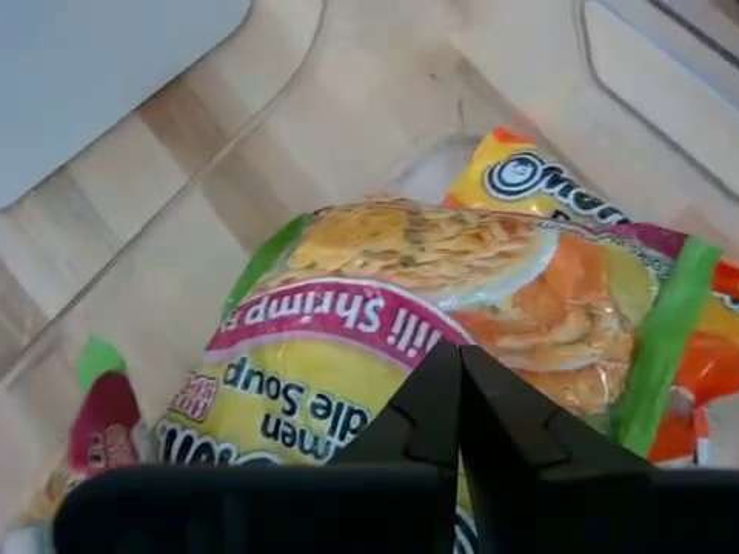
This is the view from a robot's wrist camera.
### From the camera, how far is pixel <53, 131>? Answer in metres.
Approximately 0.234 metres.

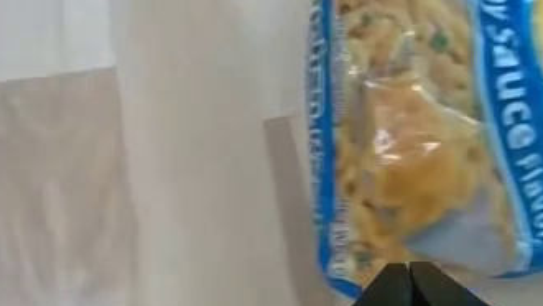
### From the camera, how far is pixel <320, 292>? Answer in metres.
Approximately 0.166 metres.

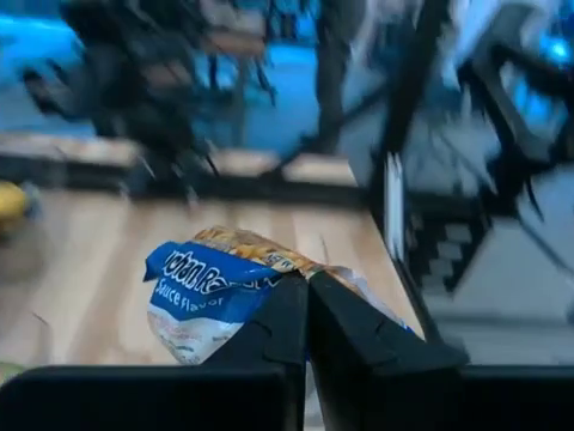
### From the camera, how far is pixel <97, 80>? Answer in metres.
Approximately 0.365 metres.

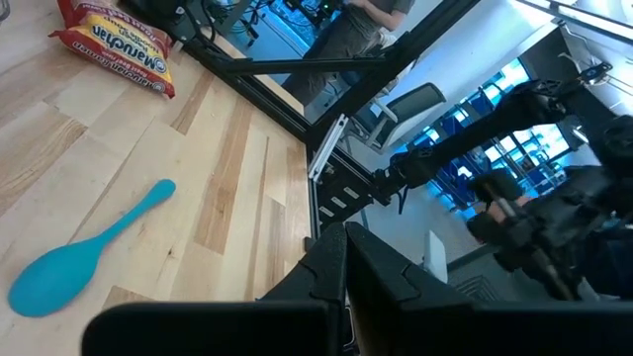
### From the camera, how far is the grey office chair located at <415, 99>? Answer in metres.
Approximately 2.755 metres.

